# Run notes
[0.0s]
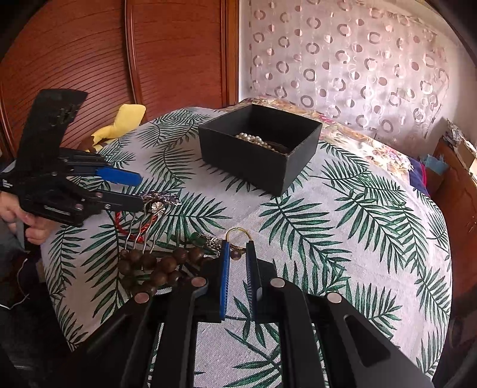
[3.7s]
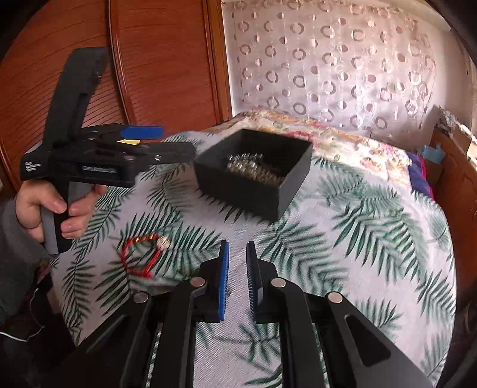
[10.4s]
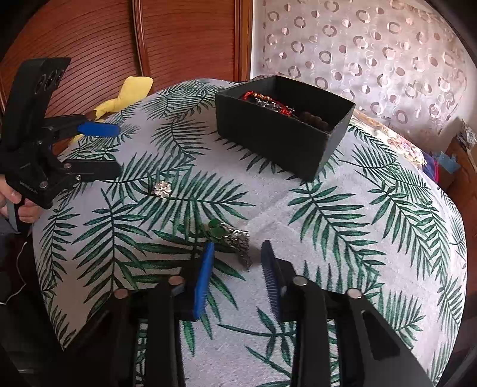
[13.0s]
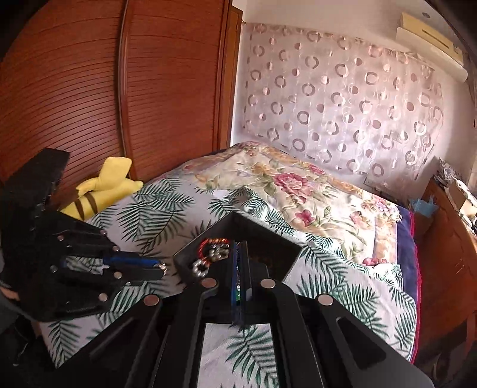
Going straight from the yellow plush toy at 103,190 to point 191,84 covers 80.5 cm.
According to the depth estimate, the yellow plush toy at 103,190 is 55.1 cm from the camera.
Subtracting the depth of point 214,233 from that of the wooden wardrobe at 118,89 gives 31.1 cm.
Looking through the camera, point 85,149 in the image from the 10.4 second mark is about 22.6 cm away.
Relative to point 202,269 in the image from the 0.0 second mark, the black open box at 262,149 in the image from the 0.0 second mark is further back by 8.7 cm.
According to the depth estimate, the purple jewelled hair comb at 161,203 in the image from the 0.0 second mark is 19.5 cm from the camera.
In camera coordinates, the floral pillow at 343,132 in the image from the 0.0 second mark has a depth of 104.8 cm.
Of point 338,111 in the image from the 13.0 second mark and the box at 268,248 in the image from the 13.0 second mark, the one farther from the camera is point 338,111 in the image from the 13.0 second mark.
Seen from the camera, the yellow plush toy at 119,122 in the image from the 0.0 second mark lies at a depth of 52.1 cm.
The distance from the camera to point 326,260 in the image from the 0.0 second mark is 15.3 cm.
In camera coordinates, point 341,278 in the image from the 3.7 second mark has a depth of 15.3 cm.
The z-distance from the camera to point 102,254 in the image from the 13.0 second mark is 14.1 cm.
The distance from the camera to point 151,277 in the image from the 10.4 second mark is 11.6 cm.
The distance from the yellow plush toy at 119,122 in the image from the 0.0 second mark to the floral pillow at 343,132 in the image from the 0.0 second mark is 128.6 cm.
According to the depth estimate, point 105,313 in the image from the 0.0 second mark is 11.2 cm from the camera.
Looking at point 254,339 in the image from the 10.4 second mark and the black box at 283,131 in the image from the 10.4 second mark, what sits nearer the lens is point 254,339 in the image from the 10.4 second mark.
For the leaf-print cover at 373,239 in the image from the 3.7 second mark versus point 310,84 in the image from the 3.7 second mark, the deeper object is point 310,84 in the image from the 3.7 second mark.
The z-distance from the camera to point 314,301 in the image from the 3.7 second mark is 6.8 cm.
